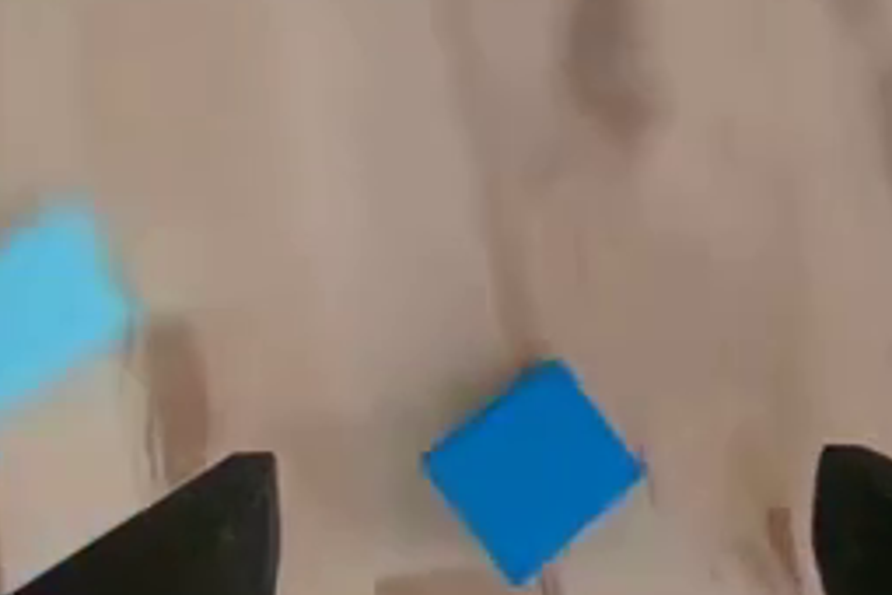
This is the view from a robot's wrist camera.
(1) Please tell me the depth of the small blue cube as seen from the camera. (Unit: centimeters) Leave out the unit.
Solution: 22.8
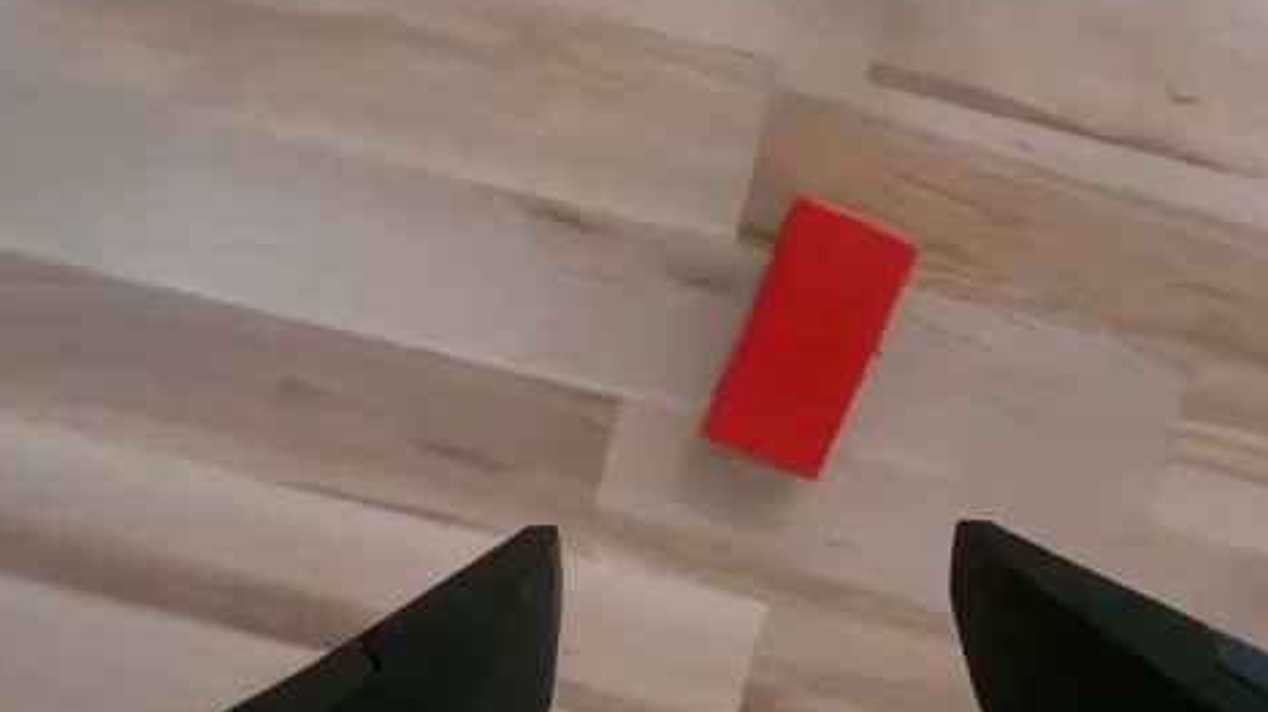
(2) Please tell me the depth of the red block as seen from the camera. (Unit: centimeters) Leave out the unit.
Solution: 20.5
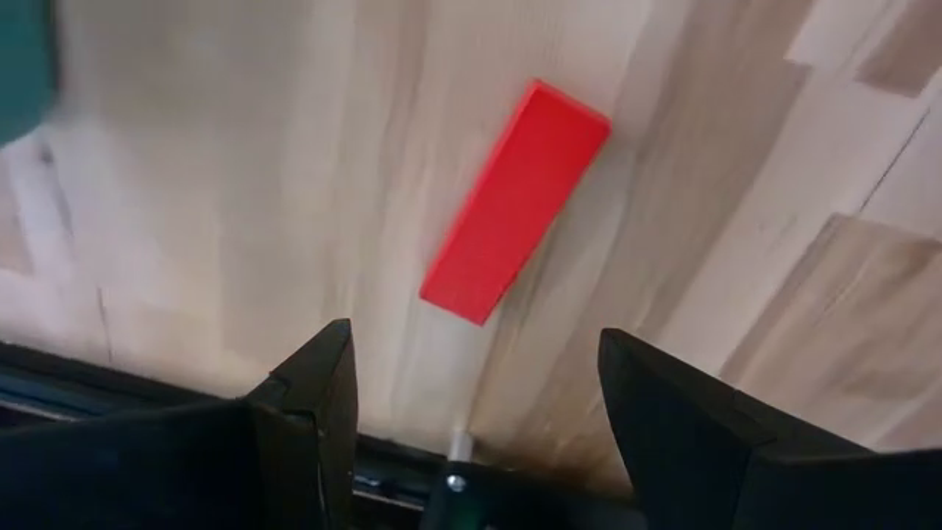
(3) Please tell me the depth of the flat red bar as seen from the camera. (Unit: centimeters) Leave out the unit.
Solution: 15.8
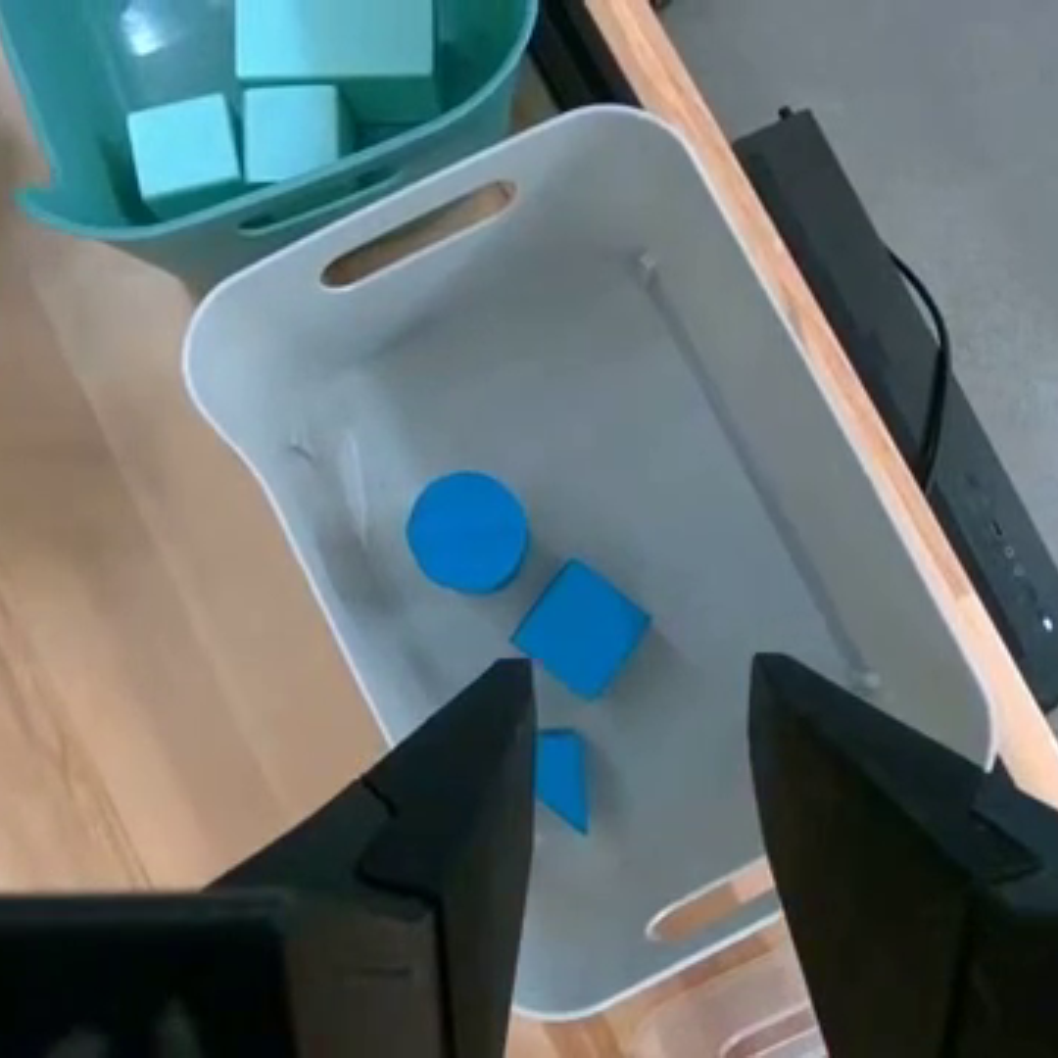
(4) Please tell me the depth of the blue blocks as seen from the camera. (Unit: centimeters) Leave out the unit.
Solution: 27.6
